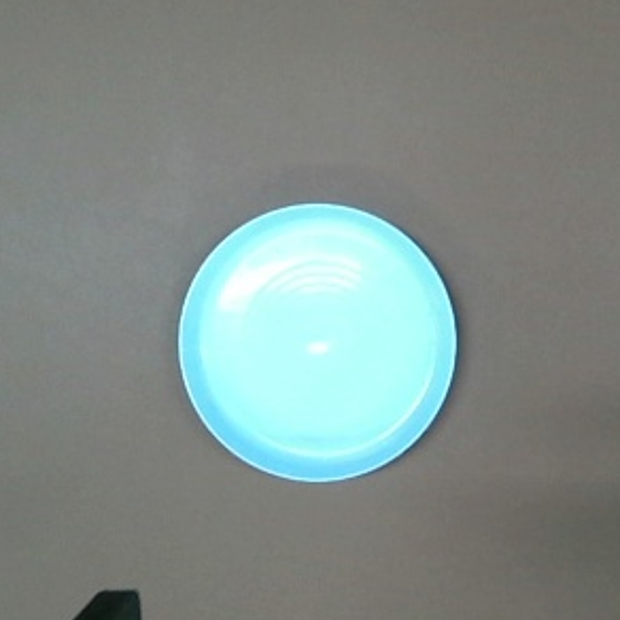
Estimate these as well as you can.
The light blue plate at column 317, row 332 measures 18.4 centimeters across.
